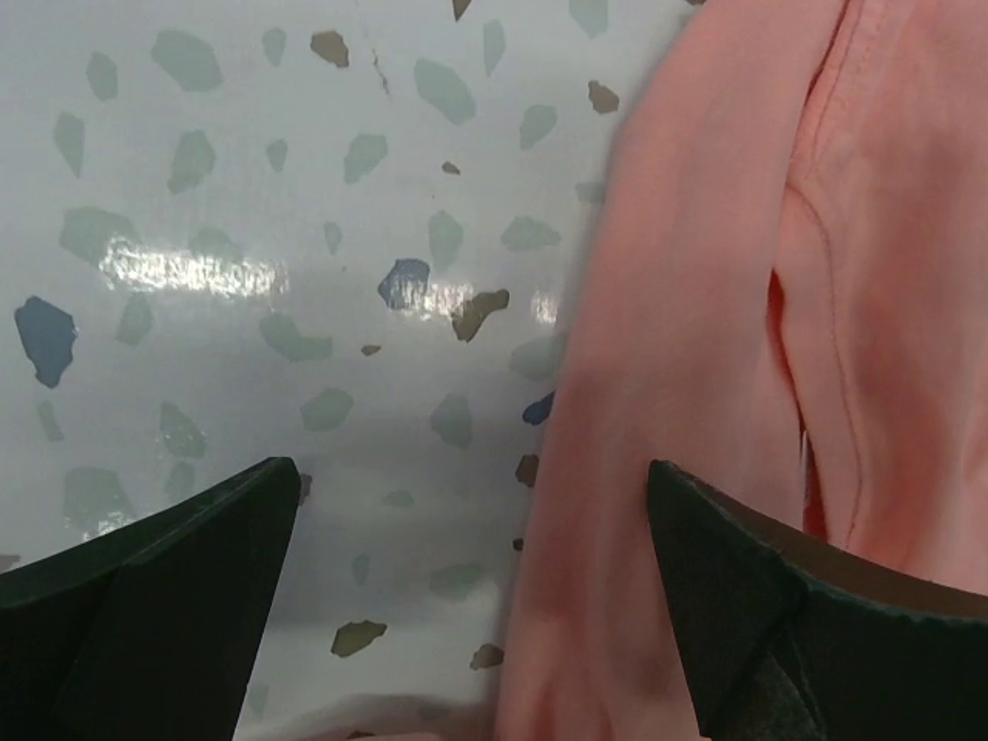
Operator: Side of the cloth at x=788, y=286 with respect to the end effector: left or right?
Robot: right
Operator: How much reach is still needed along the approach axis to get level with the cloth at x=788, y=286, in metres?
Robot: 0.054 m
